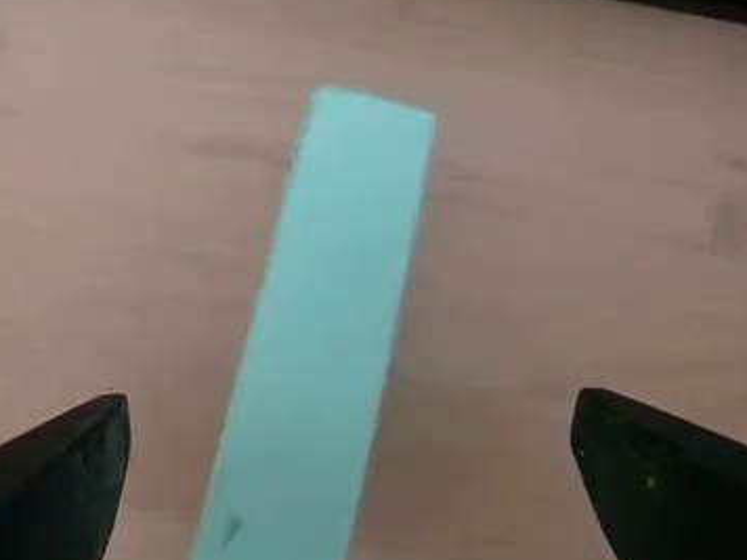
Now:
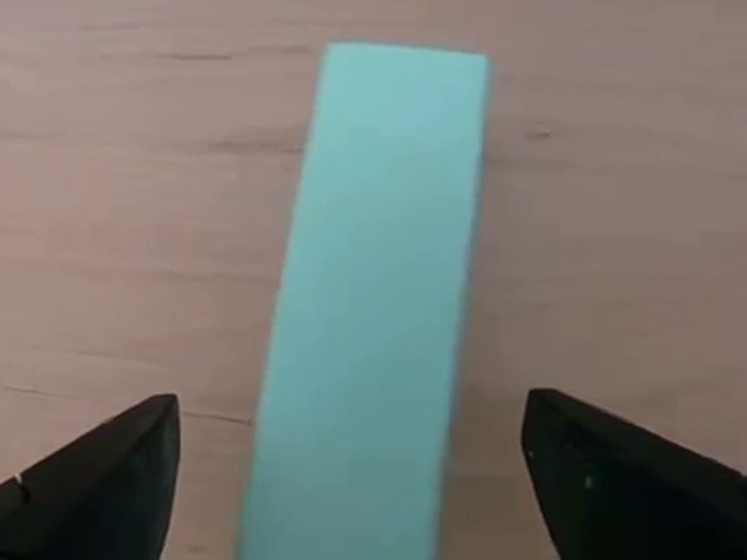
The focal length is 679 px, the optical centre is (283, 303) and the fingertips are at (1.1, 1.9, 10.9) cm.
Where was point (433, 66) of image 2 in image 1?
[395, 118]
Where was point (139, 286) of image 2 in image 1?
[130, 257]
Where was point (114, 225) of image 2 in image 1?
[111, 203]
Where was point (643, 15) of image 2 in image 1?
[548, 100]
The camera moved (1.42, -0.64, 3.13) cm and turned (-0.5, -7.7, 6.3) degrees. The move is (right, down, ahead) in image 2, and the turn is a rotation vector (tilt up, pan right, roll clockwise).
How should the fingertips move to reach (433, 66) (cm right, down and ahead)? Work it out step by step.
Same point in image 1: (395, 118)
Lens distortion: small
Corrected for the turn = (395, 118) rotated by (0.5, 7.7, -6.3) degrees = (469, 89)
Parallax in x = 469 − 433 = 36 px
Pixels from centre = 469 − 283 = 186 px
Depth = (focal length × move right − pixels from centre × move ahead) / parallax = (679 × 1.42 − 186 × 3.13) / 36 = (964.18 − 582.18) / 36 = 382 / 36 = 10.6 cm
Right of the camera = (x − centre x) × depth / focal length = (433 − 283) × 10.6 / 679 = 2.3 cm
Down from the camera = (y − centre y) × depth / focal length = (66 − 303) × 10.6 / 679 = -3.7 cm
Offset = (right, down, depth) − fingertips = (2.3, -3.7, 10.6) − (1.1, 1.9, 10.9) = (1.2, -5.6, -0.3) cm
Between the fingers? no
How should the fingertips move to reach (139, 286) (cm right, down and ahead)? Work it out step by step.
Same point in image 1: (130, 257)
Lens distortion: small
Corrected for the turn = (130, 257) rotated by (0.5, 7.7, -6.3) degrees = (219, 264)
Parallax in x = 219 − 139 = 80 px
Pixels from centre = 219 − 283 = -64 px
Depth = (focal length × move right − pixels from centre × move ahead) / parallax = (679 × 1.42 − (-64) × 3.13) / 80 = (964.18 − (-200.32)) / 80 = 1164.5 / 80 = 14.6 cm
Right of the camera = (x − centre x) × depth / focal length = (139 − 283) × 14.6 / 679 = -3.1 cm
Down from the camera = (y − centre y) × depth / focal length = (286 − 303) × 14.6 / 679 = -0.4 cm
Offset = (right, down, depth) − fingertips = (-3.1, -0.4, 14.6) − (1.1, 1.9, 10.9) = (-4.2, -2.3, 3.7) cm
Between the fingers? no
